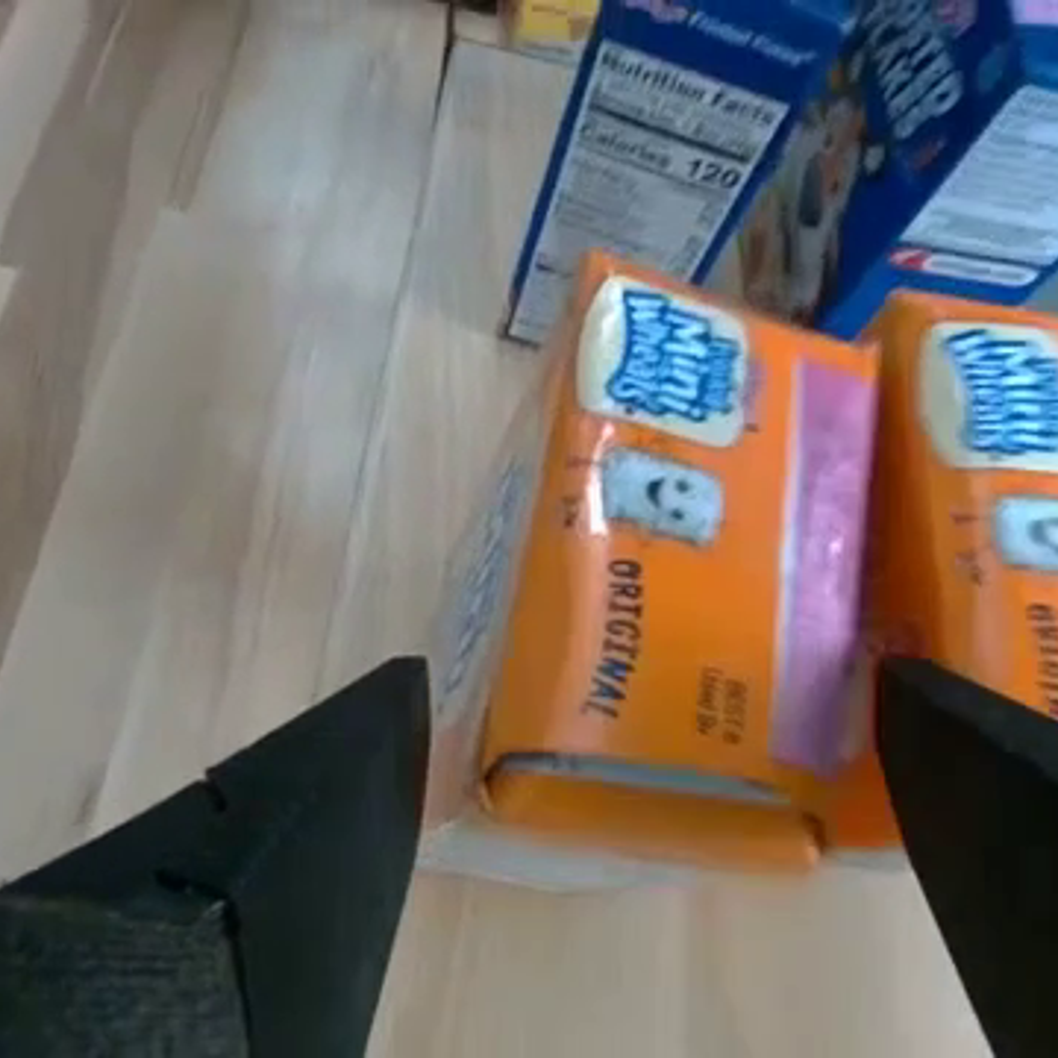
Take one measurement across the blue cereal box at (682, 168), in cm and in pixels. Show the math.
Actual size ~ 4.1 cm
Endpoints: (562, 122), (754, 196)
Size in the image = sqrt((754 - 562)**2 + (196 - 122)**2) = 206 px
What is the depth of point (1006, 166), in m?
0.18
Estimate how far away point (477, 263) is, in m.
0.27
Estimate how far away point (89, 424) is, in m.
0.37
